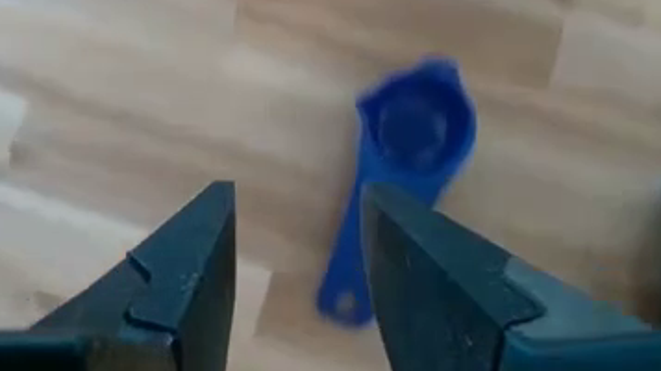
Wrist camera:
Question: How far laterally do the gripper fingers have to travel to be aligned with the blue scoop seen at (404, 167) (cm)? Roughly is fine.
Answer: Something like 6cm right.

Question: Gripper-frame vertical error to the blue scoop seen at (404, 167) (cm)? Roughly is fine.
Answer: It's 7cm down in the gripper's frame.

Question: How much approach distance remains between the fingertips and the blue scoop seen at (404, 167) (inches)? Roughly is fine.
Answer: 6in or so.

